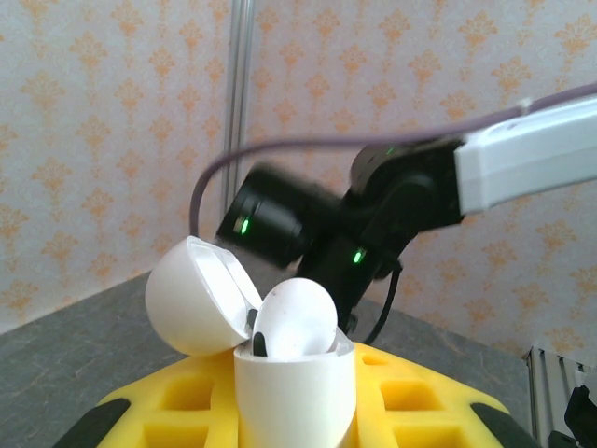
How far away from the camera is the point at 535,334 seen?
2.207ft

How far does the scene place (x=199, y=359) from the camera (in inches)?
3.20

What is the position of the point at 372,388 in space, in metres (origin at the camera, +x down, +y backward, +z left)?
(0.033, -0.073, -0.016)

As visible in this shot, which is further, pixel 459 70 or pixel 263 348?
pixel 459 70

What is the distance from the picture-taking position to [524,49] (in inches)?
23.10

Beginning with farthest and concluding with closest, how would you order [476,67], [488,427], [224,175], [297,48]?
[224,175] > [297,48] > [476,67] > [488,427]

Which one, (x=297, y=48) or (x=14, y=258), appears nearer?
(x=14, y=258)

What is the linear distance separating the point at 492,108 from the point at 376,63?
0.226 m

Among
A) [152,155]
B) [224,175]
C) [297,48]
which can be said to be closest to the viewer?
[152,155]

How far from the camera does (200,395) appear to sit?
3.01 inches

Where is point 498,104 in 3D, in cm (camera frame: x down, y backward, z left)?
(-20.6, -62.0, -34.9)

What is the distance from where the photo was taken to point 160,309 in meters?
0.075

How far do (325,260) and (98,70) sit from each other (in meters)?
0.540

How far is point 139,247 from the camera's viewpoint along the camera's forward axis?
758 mm

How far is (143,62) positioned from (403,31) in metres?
0.474

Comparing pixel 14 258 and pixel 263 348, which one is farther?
pixel 14 258

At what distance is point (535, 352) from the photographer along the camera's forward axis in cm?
66.6

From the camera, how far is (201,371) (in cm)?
7.8

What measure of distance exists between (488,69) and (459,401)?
692 mm

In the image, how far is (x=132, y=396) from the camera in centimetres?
6.9

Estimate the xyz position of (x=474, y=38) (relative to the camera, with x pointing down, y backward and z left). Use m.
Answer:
(-0.316, -0.617, -0.306)

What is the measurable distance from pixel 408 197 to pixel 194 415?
7.58 inches

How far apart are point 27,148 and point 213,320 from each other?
0.605 m
